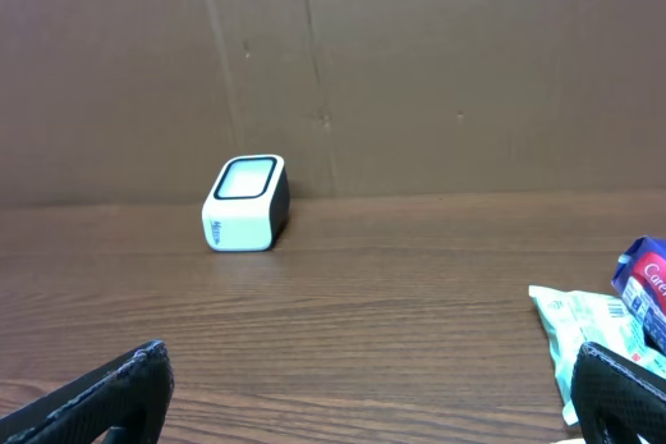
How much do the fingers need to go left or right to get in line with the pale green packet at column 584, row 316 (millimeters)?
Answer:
168 millimeters to the right
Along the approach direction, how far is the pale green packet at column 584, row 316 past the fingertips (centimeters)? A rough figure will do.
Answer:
approx. 19 centimeters
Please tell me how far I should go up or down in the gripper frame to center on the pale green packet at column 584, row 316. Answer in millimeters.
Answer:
138 millimeters down
